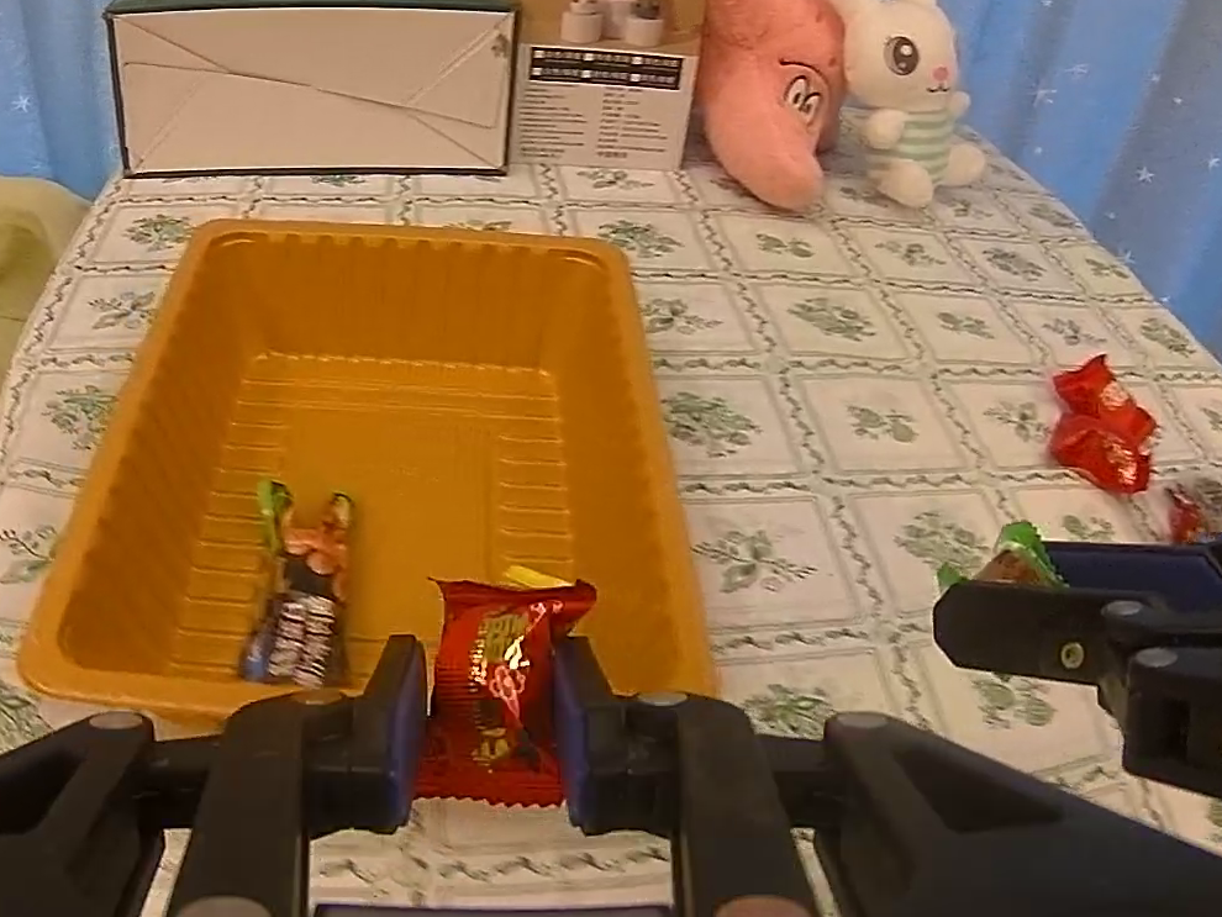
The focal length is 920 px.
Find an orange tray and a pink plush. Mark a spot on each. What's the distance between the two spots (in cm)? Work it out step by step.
Orange tray: pixel (458, 380), depth ≈ 46.3 cm
Pink plush: pixel (774, 35), depth ≈ 61.5 cm
Gap across the image ≈ 35.0 cm
Depth gap = 61.5 − 46.3 = 15.2 cm
Total distance = √(gap across the image² + depth gap²) = √(35.0² + 15.2²) = 38.2 cm
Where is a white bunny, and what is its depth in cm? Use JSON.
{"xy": [897, 40], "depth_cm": 58.7}
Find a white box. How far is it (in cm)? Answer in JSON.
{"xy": [246, 57], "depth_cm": 55.7}
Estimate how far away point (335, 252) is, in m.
0.441
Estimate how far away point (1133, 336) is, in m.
0.554
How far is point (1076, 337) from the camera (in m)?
0.542
